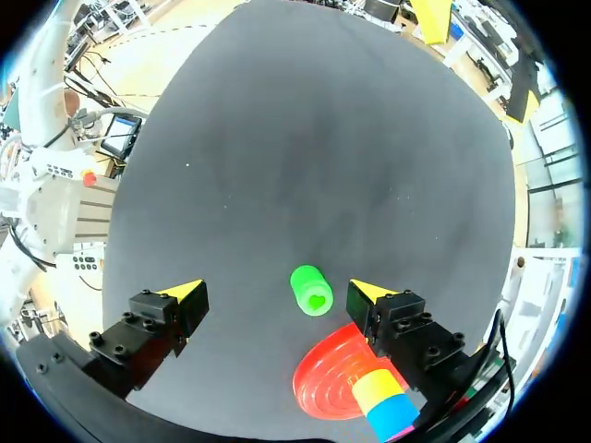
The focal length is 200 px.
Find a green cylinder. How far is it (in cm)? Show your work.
Pixel: (311, 291)
Endpoints: (295, 298), (327, 282)
Size in the image = √((327 − 295)² + (298 − 282)²) = 36 px
Physical size ≈ 2.2 cm
Distance from the camera = focal length × physical size ÷ size in the image = 200 × 2.2 ÷ 36 = 12.2 cm
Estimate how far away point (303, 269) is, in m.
0.154
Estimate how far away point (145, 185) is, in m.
0.170
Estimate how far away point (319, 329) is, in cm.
16.1
